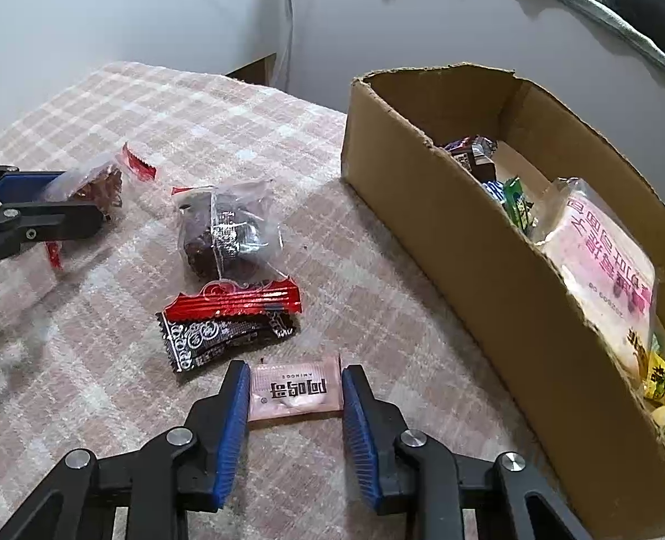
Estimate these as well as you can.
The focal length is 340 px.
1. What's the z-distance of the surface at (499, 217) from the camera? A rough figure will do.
Looks like 10 cm.
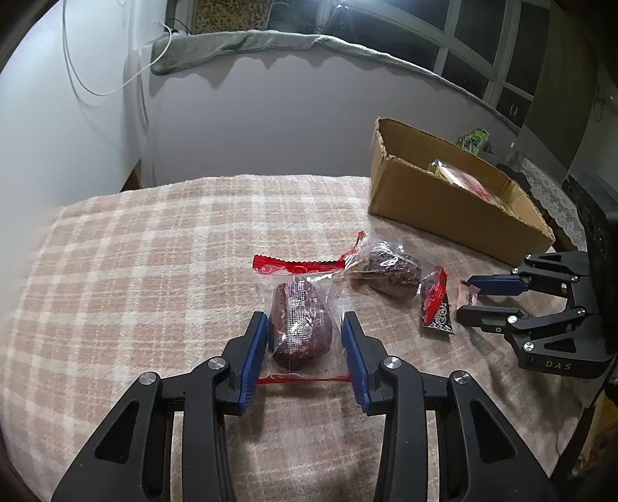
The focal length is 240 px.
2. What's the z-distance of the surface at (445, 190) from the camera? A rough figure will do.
Looks like 18 cm.
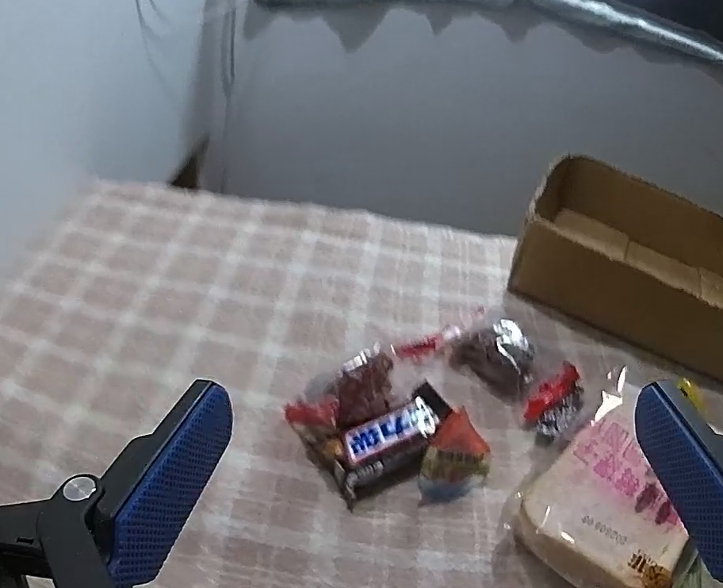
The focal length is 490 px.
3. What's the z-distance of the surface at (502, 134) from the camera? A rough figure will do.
Looks like 75 cm.
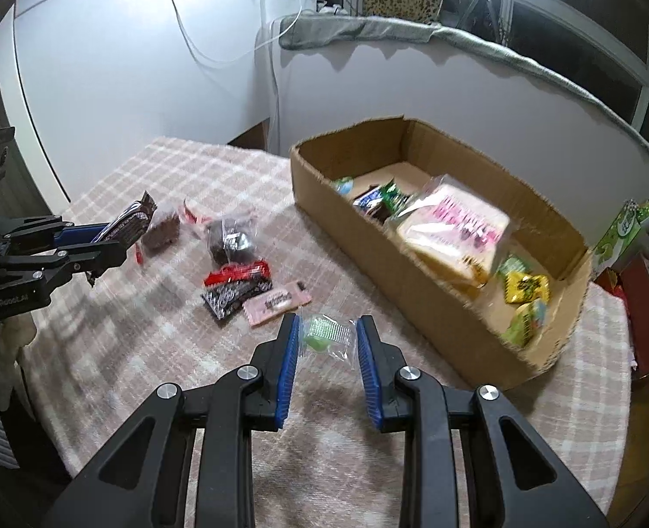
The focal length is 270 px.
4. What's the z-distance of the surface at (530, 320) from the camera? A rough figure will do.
Looks like 15 cm.
